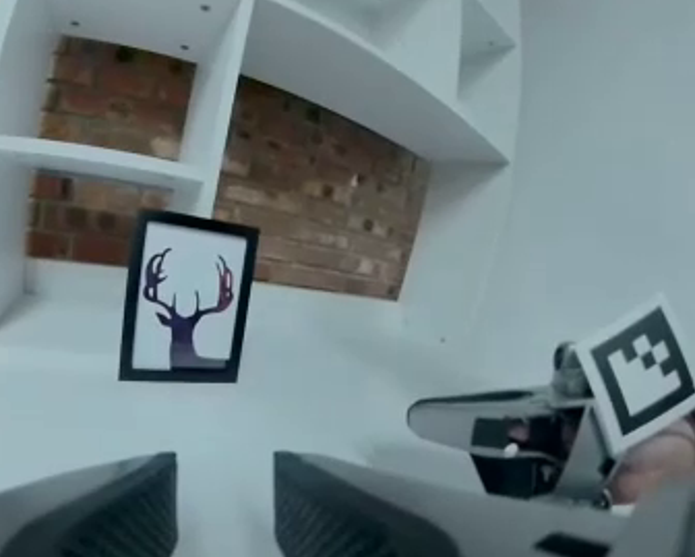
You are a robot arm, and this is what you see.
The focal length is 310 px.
**Question:** Give me the depth of the spot at pixel column 129, row 119. Reply in plain English.
**Answer:** The spot at pixel column 129, row 119 lies at roughly 47.8 cm from the camera.

**Question:** Camera distance of the spot at pixel column 501, row 309? Reply in plain English.
**Answer:** The range from the camera to the spot at pixel column 501, row 309 is 78.0 cm.

**Question:** What is the direct line distance between the spot at pixel column 261, row 506 and the spot at pixel column 81, row 361? Reply in plain English.
**Answer:** The segment joining the spot at pixel column 261, row 506 and the spot at pixel column 81, row 361 has a length of 27.0 cm.

**Question:** which one closer to camera, the spot at pixel column 81, row 361 or the spot at pixel column 261, row 506? Reply in plain English.
**Answer:** Of the spot at pixel column 81, row 361 and the spot at pixel column 261, row 506, the camera is closer to the spot at pixel column 261, row 506.

**Question:** what depth is the spot at pixel column 468, row 319 at
Reply in plain English.
**Answer:** The estimated depth of the spot at pixel column 468, row 319 from the camera is 83.7 cm.

**Question:** what is distance of the spot at pixel column 131, row 326 to the camera
Reply in plain English.
**Answer:** The image puts the spot at pixel column 131, row 326 at a depth of 28.2 cm.

**Question:** What's the range from the camera to the spot at pixel column 21, row 402? Reply in plain English.
**Answer:** The estimated depth of the spot at pixel column 21, row 402 from the camera is 16.8 cm.

